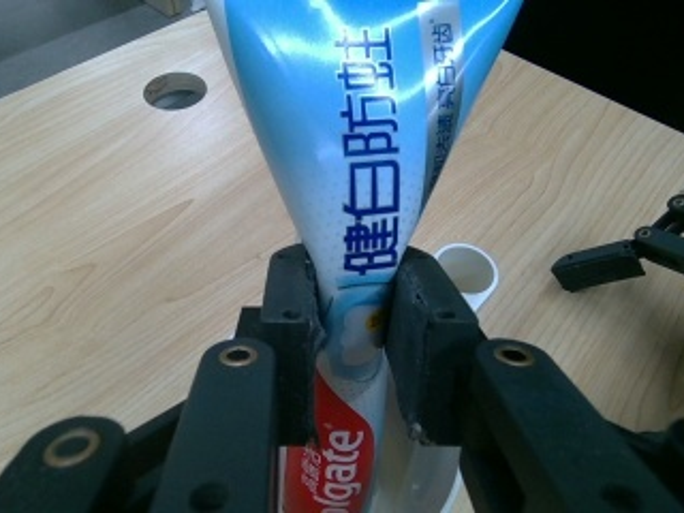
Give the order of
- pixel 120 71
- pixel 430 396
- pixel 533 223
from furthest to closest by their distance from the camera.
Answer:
pixel 120 71
pixel 533 223
pixel 430 396

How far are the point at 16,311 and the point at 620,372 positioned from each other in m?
0.33

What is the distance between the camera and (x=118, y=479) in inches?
2.13

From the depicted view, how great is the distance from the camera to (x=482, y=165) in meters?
0.34

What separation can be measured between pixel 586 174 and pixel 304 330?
12.90 inches

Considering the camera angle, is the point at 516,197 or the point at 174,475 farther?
the point at 516,197

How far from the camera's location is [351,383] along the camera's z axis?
0.319ft

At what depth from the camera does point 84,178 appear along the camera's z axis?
0.30 meters

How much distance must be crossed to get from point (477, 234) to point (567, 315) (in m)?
0.07

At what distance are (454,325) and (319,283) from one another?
0.03 metres

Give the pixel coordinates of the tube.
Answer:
(372, 161)

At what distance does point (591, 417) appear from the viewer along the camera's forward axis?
61mm

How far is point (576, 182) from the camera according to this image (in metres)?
0.34

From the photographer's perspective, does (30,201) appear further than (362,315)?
Yes

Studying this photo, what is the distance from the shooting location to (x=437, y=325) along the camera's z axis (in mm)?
76

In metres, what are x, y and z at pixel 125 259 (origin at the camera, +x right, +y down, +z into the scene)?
(-0.128, 0.002, 0.263)

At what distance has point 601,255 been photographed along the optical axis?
10.22 inches

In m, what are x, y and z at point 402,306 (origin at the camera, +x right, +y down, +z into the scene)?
(0.011, 0.009, 0.087)
